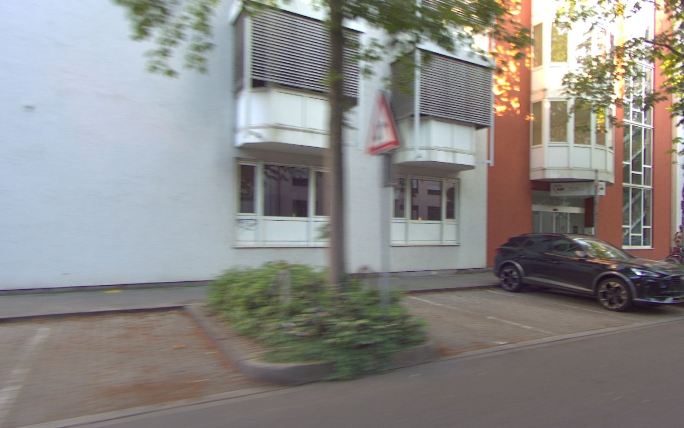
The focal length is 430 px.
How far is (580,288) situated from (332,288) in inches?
268

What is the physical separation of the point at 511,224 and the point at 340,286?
1213 centimetres

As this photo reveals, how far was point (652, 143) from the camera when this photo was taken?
2068cm

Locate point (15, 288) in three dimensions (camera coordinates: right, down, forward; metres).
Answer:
(-6.40, 1.41, 8.59)

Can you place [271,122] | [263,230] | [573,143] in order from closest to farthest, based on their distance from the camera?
[271,122], [263,230], [573,143]

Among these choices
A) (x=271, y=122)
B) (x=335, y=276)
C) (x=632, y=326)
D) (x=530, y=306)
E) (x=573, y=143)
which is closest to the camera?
(x=335, y=276)

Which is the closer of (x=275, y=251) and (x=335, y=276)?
(x=335, y=276)

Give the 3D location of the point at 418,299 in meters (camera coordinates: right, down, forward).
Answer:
(1.64, 1.75, 9.04)

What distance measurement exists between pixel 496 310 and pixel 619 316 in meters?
2.25

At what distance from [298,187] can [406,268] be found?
4.58 metres

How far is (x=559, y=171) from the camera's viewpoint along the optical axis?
15.6m

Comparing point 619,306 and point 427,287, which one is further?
point 427,287

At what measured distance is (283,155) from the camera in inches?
443

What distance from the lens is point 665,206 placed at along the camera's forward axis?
21221 mm

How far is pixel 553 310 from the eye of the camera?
26.8ft

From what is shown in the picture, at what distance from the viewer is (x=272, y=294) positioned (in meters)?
5.45

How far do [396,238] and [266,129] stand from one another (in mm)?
5294

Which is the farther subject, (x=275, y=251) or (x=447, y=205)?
(x=447, y=205)

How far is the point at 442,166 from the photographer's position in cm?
1382

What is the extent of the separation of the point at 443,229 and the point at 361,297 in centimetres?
889

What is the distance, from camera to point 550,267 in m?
9.96

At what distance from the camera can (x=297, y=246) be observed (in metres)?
11.4

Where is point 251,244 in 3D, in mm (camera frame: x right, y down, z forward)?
(-2246, 747, 10788)
